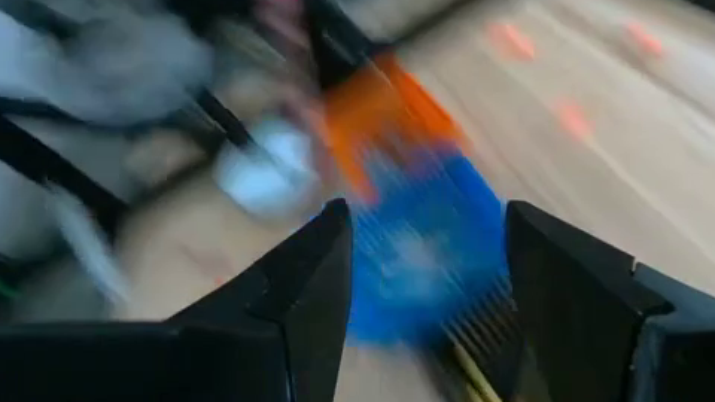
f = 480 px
Prompt: In this image, is the blue basket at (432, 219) less than 50 centimetres from the tips of the fingers? Write 1 for yes and 0 for no.
Response: 1

